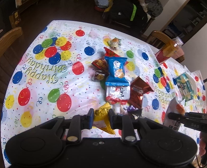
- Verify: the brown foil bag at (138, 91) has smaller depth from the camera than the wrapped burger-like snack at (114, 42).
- yep
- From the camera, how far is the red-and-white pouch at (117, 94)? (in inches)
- 11.0 in
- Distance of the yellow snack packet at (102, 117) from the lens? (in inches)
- 5.7 in
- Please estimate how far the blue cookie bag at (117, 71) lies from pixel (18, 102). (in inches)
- 11.7 in
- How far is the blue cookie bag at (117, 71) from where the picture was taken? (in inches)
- 10.1 in
